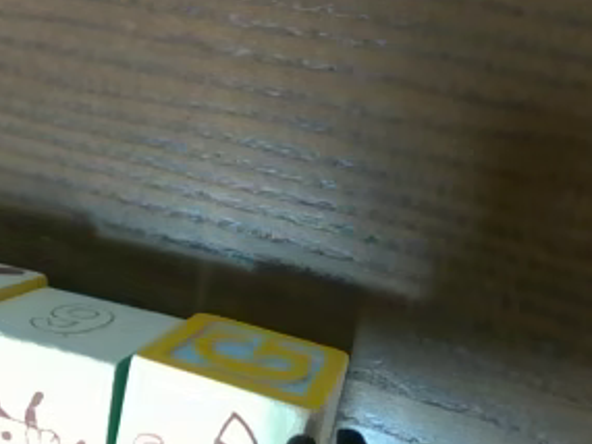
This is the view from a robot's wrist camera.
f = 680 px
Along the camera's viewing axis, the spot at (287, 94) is 12.2 cm out.
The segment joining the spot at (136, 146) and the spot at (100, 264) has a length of 2.4 cm.
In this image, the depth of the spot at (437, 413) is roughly 12.1 cm.
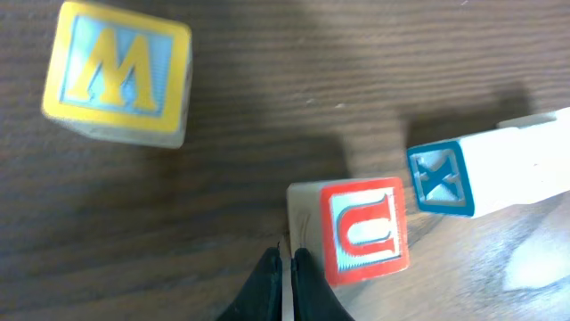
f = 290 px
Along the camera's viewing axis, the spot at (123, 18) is 7.2 cm out.
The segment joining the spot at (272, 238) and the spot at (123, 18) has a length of 8.3 cm.
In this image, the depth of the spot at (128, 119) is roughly 7.1 cm.
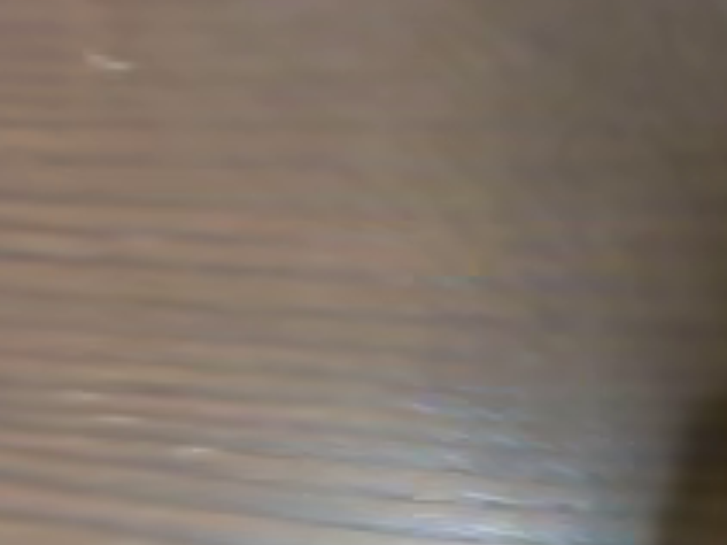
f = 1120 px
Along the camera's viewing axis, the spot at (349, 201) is 16.3 cm out.
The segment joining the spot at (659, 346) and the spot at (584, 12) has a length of 4.7 cm.
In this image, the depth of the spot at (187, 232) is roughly 17.1 cm.
